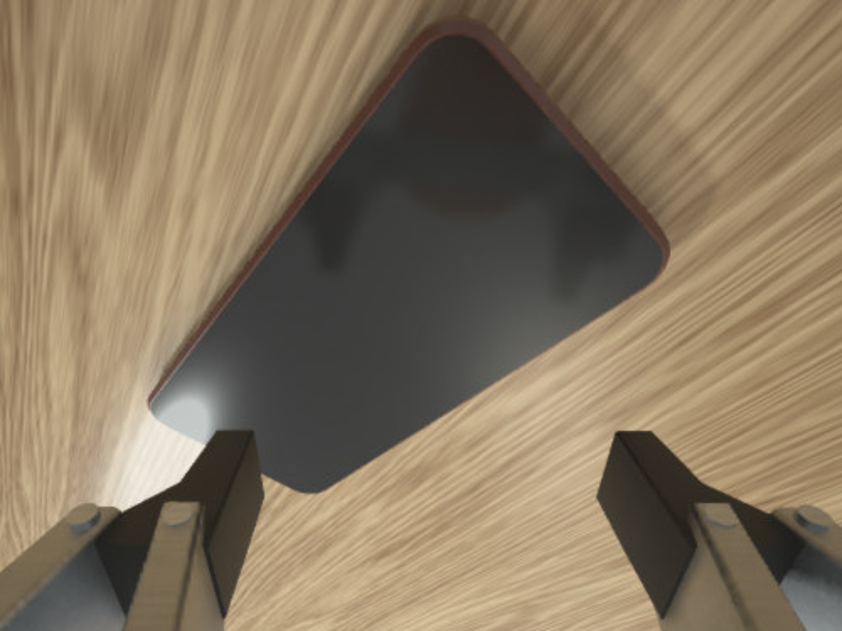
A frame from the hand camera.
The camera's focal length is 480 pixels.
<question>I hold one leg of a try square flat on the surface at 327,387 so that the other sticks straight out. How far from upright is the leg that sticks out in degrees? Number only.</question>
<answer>0</answer>
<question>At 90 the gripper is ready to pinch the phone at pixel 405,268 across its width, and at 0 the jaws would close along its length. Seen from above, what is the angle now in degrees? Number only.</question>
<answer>50</answer>
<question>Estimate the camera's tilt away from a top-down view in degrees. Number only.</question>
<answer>38</answer>
